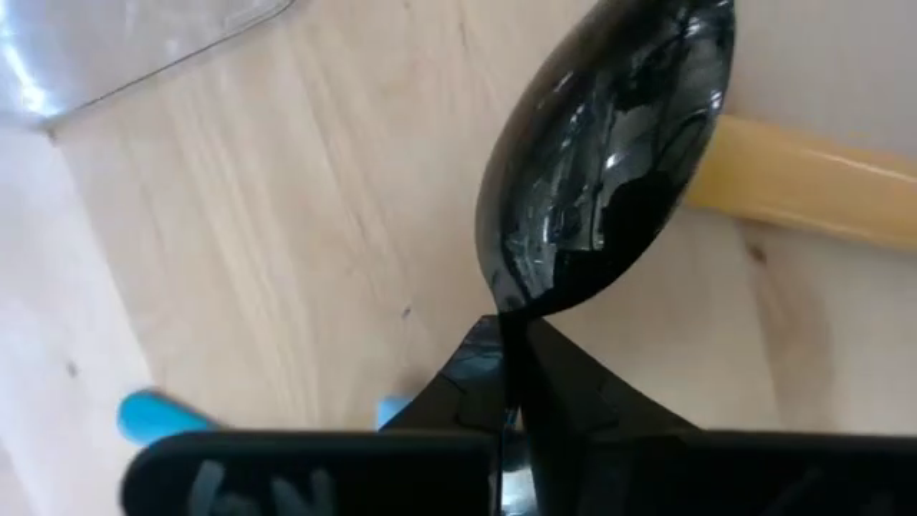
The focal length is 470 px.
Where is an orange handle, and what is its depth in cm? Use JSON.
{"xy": [817, 181], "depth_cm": 9.7}
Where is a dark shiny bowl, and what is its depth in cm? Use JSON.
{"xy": [609, 158], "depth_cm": 8.5}
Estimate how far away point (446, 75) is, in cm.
11.7
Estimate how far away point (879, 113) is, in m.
0.10
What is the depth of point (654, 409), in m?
0.06
